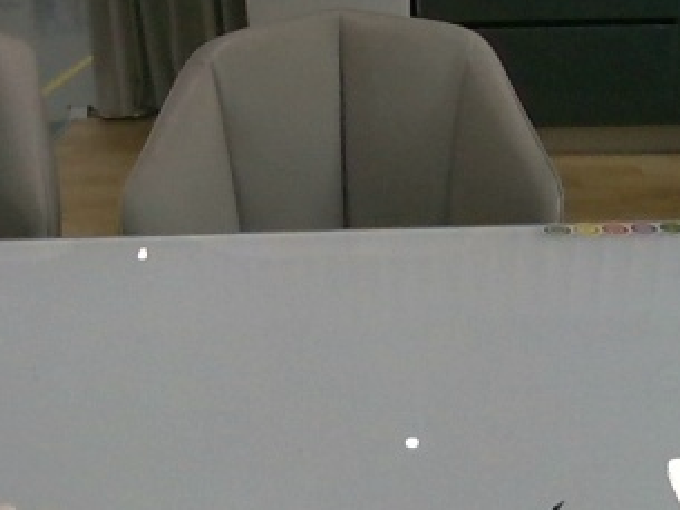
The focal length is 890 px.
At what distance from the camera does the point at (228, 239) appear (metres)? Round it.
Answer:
I'd estimate 0.87 metres.
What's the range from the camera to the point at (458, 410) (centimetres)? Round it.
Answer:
Approximately 60 centimetres.
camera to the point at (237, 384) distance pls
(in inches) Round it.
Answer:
Somewhere near 25 inches.
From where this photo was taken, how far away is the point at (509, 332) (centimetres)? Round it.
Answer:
70 centimetres.
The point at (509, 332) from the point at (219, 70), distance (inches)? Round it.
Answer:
~20 inches
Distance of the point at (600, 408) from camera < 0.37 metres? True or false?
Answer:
false
